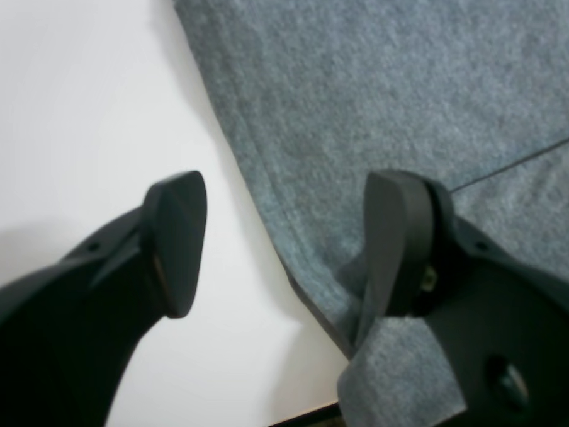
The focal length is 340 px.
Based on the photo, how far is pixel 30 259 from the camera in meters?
0.197

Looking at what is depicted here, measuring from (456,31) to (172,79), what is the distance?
6.08 inches

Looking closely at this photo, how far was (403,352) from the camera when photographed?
0.187m

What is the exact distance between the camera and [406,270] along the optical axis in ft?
0.255

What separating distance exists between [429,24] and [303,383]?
8.57 inches

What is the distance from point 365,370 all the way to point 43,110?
223 mm

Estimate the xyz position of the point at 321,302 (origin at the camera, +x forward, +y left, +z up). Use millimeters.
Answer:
(195, -22, -51)

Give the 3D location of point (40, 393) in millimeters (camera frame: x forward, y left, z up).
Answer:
(58, 41, -30)

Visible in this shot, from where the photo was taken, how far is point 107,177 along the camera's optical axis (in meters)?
0.191

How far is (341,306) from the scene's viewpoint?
0.197 metres

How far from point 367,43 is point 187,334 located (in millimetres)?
193

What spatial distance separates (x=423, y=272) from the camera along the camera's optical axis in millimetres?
78

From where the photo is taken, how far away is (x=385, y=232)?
88 millimetres

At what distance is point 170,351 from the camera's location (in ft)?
0.672

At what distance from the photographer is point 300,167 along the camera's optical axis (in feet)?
0.626

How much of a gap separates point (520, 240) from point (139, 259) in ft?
0.691

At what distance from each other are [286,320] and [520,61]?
7.75 inches

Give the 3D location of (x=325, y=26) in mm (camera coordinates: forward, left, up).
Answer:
(180, -22, 99)
